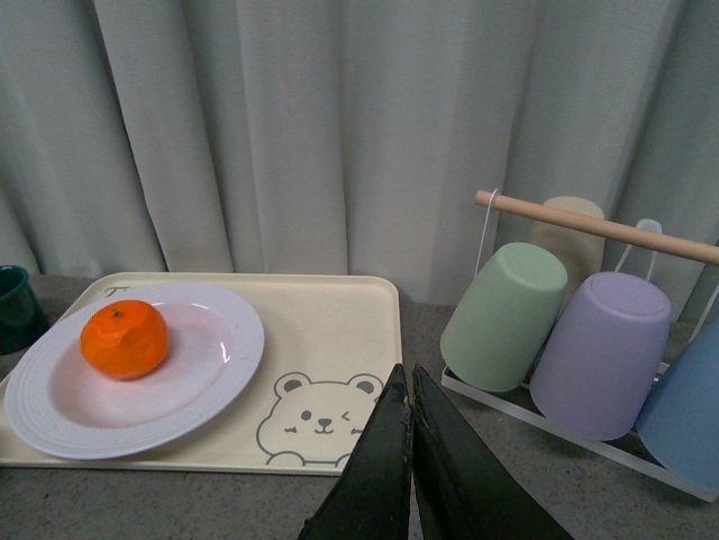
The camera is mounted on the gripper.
Measure how far pixel (328, 399) and pixel (207, 108) are from each other. Give it in cm.
=> ~31.6 centimetres.
30 centimetres — is pixel (33, 231) closer than that to the camera?
=> No.
From the viewpoint of this shot, is pixel (247, 464) under 20 centimetres away?
=> No.
